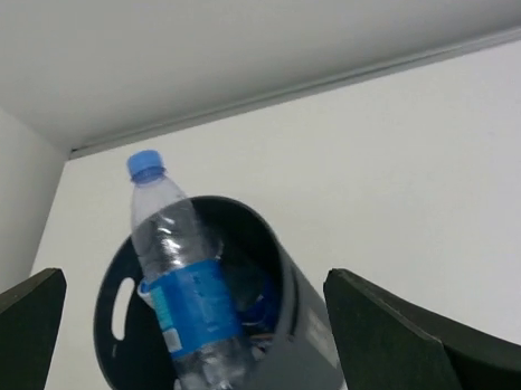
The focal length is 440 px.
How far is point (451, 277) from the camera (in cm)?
49.1
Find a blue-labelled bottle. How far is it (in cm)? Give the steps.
Position in the image: (195, 308)
Edges: (149, 286), (219, 264)
Size in the image = √((219 − 149)² + (286 − 264)²) = 73 px
True size ≈ 6.2 cm
Depth = focal length × true size / size in the image = 440 × 6.2 / 73 = 37.4 cm
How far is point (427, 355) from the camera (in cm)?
8.3
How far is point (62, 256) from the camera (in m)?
0.862
